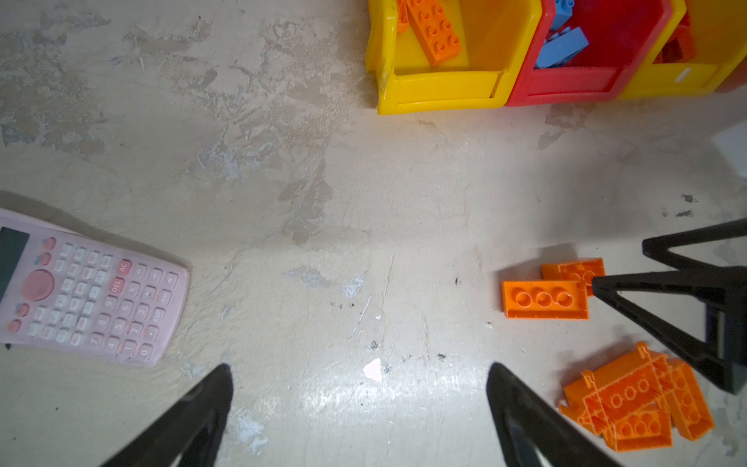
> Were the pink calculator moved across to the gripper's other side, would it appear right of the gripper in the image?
yes
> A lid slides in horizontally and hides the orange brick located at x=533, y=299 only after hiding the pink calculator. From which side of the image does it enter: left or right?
left
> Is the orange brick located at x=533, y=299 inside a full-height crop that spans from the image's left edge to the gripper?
no
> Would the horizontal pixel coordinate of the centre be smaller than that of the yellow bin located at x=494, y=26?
yes
